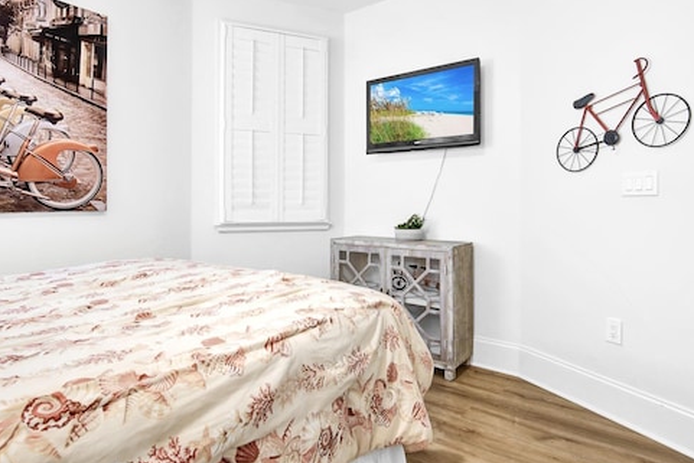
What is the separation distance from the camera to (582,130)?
222 centimetres

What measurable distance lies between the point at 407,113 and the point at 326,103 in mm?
666

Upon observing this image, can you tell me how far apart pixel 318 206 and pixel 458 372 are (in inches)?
60.6

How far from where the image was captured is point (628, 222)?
2034 mm

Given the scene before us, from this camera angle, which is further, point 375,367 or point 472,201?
point 472,201

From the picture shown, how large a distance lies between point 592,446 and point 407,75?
2390 mm

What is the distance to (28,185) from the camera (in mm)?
2149

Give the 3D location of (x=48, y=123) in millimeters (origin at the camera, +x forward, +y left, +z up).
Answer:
(2214, 1594, 580)

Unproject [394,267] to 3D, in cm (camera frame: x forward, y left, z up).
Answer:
(276, -31, -23)

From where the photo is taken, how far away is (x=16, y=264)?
2.14m

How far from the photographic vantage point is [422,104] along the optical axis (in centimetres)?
295

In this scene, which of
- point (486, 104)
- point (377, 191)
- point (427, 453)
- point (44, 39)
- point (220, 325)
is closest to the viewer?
point (220, 325)

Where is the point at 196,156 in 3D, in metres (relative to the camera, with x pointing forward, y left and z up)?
(2.95, 1.06, 0.53)

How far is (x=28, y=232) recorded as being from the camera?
7.14 ft

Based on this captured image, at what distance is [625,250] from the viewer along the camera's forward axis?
2.05 meters

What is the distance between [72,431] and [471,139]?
8.44ft

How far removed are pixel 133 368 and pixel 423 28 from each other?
2.95 metres

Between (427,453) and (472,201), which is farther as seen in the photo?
(472,201)

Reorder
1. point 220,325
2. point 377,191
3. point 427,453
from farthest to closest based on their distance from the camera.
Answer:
point 377,191, point 427,453, point 220,325

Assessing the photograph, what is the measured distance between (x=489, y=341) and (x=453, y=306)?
0.44 metres

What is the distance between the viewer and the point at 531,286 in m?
2.56

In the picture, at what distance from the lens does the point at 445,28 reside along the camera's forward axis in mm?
2890
